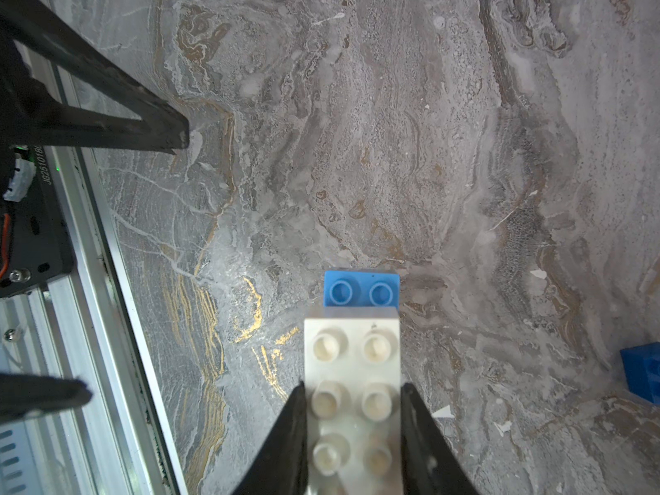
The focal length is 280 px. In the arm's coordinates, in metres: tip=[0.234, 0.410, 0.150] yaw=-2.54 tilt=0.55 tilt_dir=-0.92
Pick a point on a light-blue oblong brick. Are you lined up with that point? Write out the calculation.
Light-blue oblong brick: at (361, 290)
Spot straight below the gripper: (357, 402)
Error right in the picture ~ 0.001 m
Error up in the picture ~ 0.035 m
Picture right, in the arm's axes = (cos(yaw), sin(yaw)) = (cos(-2.54), sin(-2.54)) = (-0.824, -0.566)
Picture up, in the arm's axes = (-sin(yaw), cos(yaw)) = (0.566, -0.824)
Move = error right * picture right + error up * picture up = 0.001 * (-0.824, -0.566) + 0.035 * (0.566, -0.824) = (0.019, -0.029) m
Target = tip + move = (0.234, 0.410) + (0.019, -0.029) = (0.253, 0.381) m
Length of the move = sqrt(0.019**2 + (-0.029)**2) = 0.035 m
Lined up (within 0.02 m)? 0.035 >= 0.02, so no
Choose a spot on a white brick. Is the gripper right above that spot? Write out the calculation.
White brick: at (353, 342)
Spot straight below the gripper: (357, 402)
Error right in the picture ~ -0.002 m
Error up in the picture ~ 0.021 m
Picture right, in the arm's axes = (cos(yaw), sin(yaw)) = (cos(-2.54), sin(-2.54)) = (-0.824, -0.566)
Picture up, in the arm's axes = (-sin(yaw), cos(yaw)) = (0.566, -0.824)
Move = error right * picture right + error up * picture up = -0.002 * (-0.824, -0.566) + 0.021 * (0.566, -0.824) = (0.014, -0.016) m
Target = tip + move = (0.234, 0.410) + (0.014, -0.016) = (0.248, 0.394) m
Length of the move = sqrt(0.014**2 + (-0.016)**2) = 0.021 m
Lined up (within 0.02 m)? 0.021 >= 0.02, so no
